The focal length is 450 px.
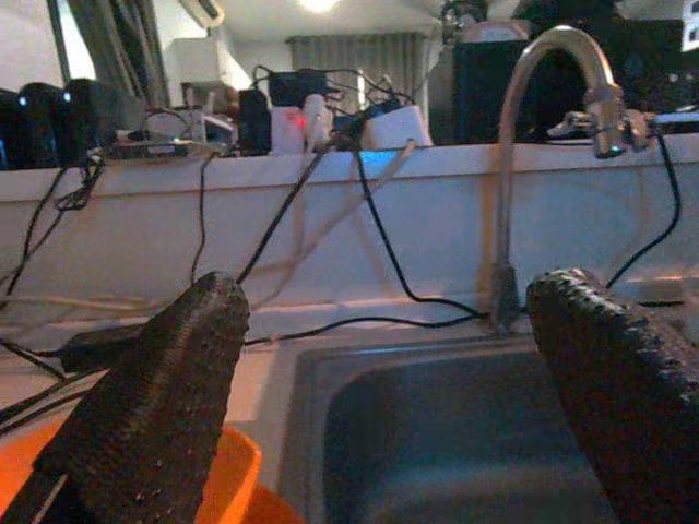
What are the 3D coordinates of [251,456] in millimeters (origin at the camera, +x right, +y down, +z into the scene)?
(-53, 103, 231)

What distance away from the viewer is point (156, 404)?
0.201 feet

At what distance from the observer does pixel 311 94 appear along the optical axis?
21.60 inches

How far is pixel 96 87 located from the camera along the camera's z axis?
0.552 meters

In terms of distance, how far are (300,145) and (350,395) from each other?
307 mm

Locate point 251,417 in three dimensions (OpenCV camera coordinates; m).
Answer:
(-0.092, 0.142, 0.398)

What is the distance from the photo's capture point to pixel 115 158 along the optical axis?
1.537ft

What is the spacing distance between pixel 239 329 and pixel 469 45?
2.037 ft

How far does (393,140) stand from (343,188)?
0.269 ft

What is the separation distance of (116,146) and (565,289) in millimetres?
500

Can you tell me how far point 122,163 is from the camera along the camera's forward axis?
0.485 metres

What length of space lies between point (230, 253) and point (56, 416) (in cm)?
24.0

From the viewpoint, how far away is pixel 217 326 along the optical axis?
0.083 metres

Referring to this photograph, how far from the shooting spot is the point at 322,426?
15.06 inches

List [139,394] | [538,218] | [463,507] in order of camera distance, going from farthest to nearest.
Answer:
1. [538,218]
2. [463,507]
3. [139,394]

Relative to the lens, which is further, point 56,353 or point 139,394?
point 56,353

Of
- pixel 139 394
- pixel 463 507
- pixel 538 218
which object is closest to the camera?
pixel 139 394

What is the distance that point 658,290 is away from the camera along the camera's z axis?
22.82 inches

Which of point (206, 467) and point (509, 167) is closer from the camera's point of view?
point (206, 467)

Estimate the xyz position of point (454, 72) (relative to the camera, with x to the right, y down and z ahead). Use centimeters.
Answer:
(14.2, -26.3, 60.9)

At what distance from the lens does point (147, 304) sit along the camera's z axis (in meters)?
0.548

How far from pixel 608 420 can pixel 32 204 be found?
0.625 m

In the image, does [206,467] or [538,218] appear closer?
[206,467]
